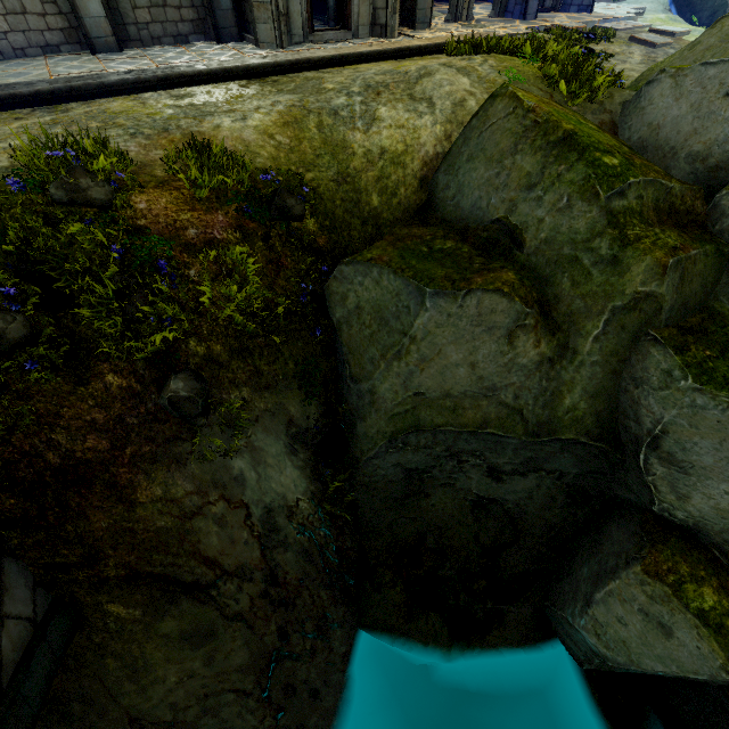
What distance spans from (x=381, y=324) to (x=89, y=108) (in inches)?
275

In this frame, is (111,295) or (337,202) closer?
(111,295)

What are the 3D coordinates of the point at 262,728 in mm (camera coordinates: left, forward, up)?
(1734, 6199, -6190)

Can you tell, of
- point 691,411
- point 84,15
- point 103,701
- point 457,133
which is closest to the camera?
point 691,411

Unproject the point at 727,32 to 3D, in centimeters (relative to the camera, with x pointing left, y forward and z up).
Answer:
(-665, 668, 609)

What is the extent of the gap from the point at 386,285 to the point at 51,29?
11200 millimetres

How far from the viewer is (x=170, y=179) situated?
5637mm

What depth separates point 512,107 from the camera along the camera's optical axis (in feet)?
18.7

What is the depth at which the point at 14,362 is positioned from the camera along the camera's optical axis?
4113 mm

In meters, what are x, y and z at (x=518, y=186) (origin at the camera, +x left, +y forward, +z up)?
(-2.35, 5.55, 2.72)

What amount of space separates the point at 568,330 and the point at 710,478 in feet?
8.24

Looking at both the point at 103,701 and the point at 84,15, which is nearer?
the point at 103,701

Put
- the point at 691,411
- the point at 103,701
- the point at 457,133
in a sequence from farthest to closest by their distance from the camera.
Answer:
1. the point at 457,133
2. the point at 103,701
3. the point at 691,411

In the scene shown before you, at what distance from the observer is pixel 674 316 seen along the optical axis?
191 inches

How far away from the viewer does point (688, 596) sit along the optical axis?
473 cm

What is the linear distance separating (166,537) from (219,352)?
8.84ft

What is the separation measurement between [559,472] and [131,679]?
7.26 meters

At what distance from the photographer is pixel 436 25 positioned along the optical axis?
1278 centimetres

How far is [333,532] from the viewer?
6.95 meters

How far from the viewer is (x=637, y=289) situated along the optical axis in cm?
468

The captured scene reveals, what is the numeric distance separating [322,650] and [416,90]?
11.4 metres

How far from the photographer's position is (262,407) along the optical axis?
575 centimetres

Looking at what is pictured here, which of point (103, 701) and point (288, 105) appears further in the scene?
point (288, 105)
